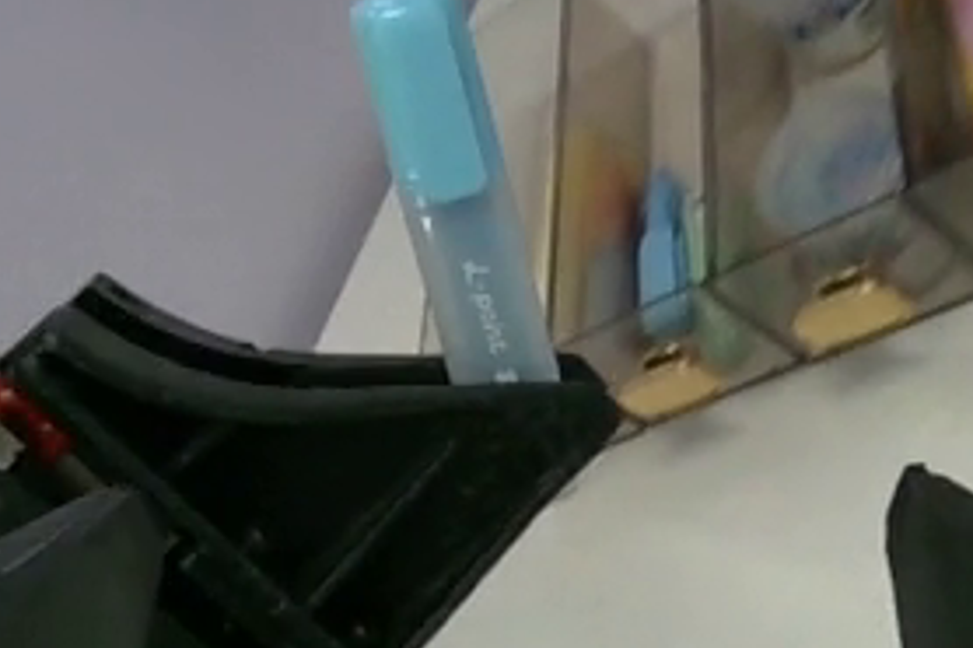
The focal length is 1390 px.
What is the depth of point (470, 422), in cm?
28.9
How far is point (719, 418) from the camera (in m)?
0.54
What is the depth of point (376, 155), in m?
0.83
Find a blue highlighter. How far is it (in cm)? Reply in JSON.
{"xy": [414, 47], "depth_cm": 27.6}
